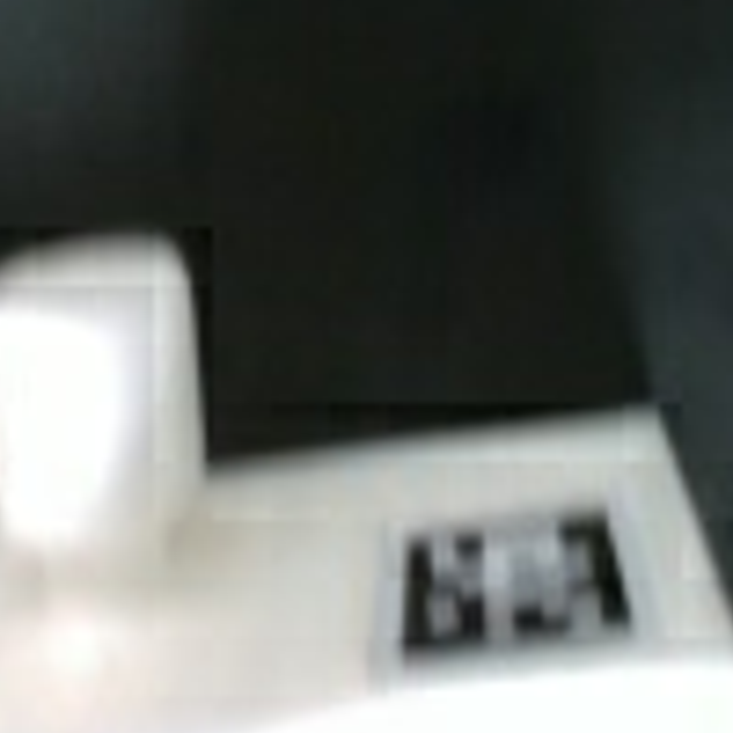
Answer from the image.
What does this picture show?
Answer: It shows a blurry close view of a pale object with a black-and-white patterned square on it, against a dark background.
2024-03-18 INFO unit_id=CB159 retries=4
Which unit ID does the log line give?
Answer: The unit ID is CB159.
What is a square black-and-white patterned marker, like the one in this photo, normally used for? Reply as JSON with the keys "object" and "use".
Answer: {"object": "square black-and-white patterned marker", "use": "being read by a camera to identify or locate something"}
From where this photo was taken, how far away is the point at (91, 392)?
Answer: Roughly 10.2 centimetres.
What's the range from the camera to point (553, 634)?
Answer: Looks like 9.8 centimetres.
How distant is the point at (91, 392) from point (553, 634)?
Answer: Roughly 4.2 centimetres in a straight line.
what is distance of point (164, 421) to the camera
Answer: It's about 10.6 centimetres away.
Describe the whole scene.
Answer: The view is very blurry, with a dark, nearly black background filling the upper part. Below it is a pale, off-white surface with a black-and-white patterned square at the lower right. At the left, a whitish rounded form has a very bright, washed-out patch.
